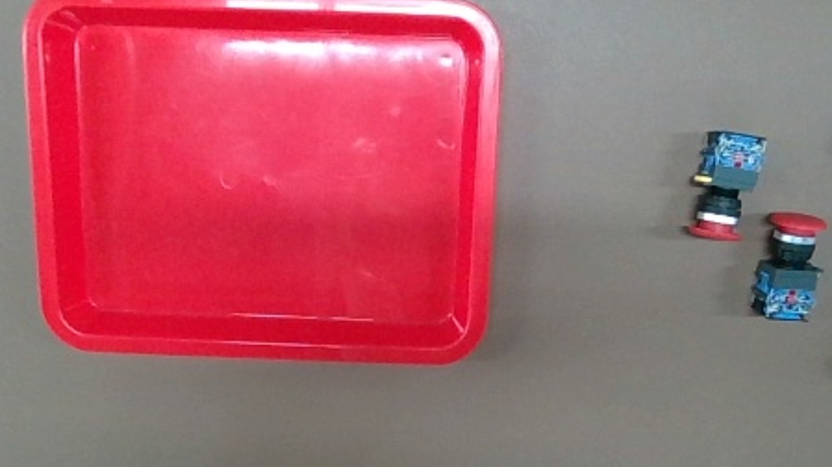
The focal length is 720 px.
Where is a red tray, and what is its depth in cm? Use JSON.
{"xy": [265, 164], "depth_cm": 54.0}
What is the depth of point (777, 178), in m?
0.545
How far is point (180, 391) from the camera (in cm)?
57.7
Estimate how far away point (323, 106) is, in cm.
53.1
